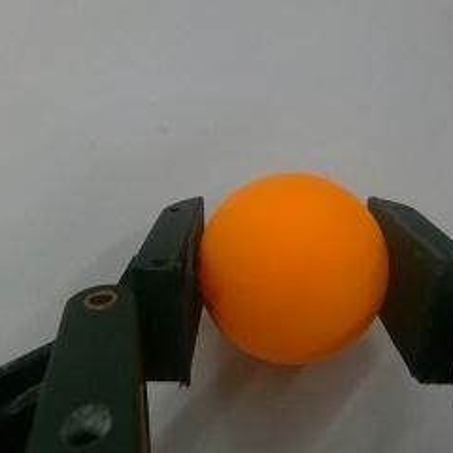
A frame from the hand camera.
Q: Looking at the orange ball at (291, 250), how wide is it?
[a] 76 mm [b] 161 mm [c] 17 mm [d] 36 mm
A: d
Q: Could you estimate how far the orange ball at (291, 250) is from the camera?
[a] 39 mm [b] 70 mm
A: b
